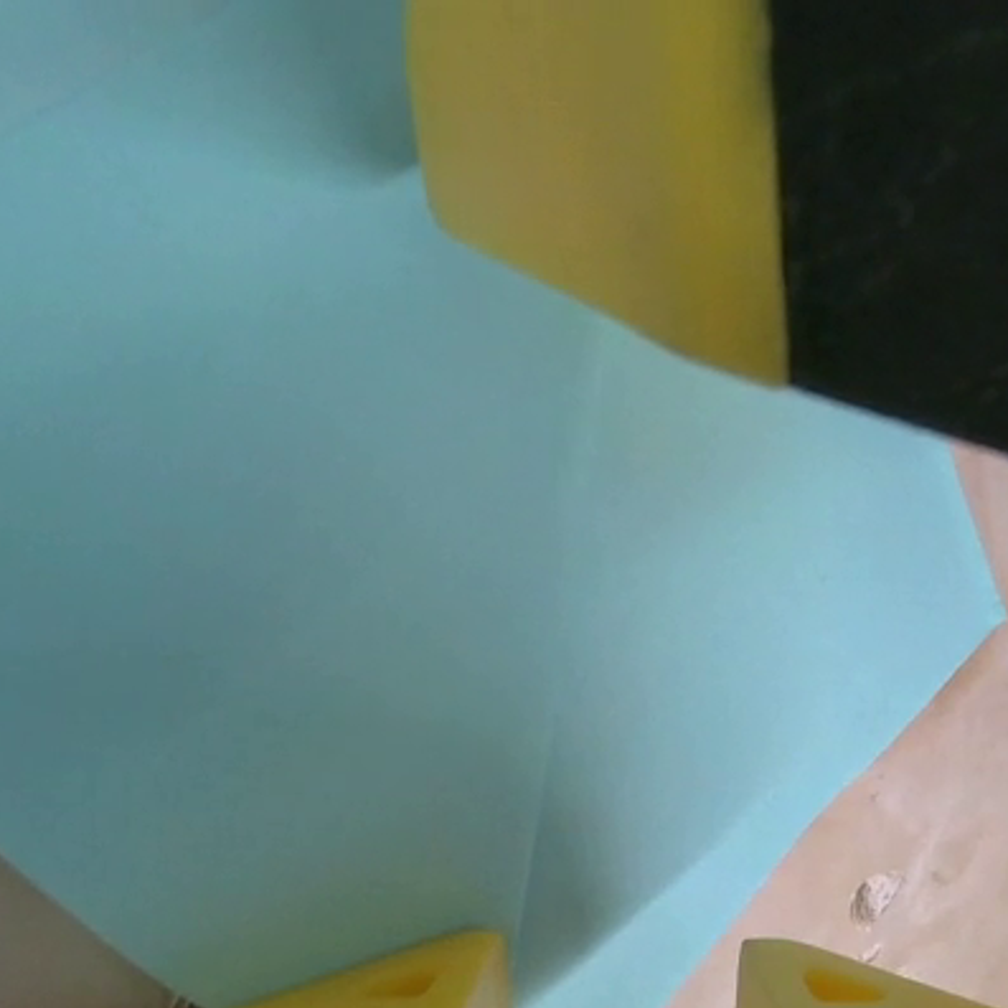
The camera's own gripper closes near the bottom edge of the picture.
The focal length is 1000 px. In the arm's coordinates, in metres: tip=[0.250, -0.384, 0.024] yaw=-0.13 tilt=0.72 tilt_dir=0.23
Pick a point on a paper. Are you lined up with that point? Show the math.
Paper: pixel (333, 603)
Where the gripper would land if it went straight down: (570, 946)
Gap right in the picture ≈ -0.022 m
Gap up in the picture ≈ 0.038 m
Picture right, in the arm's axes = (cos(yaw), sin(yaw)) = (cos(-0.13), sin(-0.13)) = (0.992, -0.130)
Picture up, in the arm's axes = (-sin(yaw), cos(yaw)) = (0.130, 0.992)
Move = gap right × picture right + gap up × picture up = -0.022 × (0.992, -0.130) + 0.038 × (0.130, 0.992) = (-0.017, 0.041) m
New position = tip + move = (0.250, -0.384) + (-0.017, 0.041) = (0.233, -0.343) m
Length of the move = √((-0.017)² + 0.041²) = 0.044 m
Lined up (within 0.02 m)? 0.044 ≥ 0.02, so no
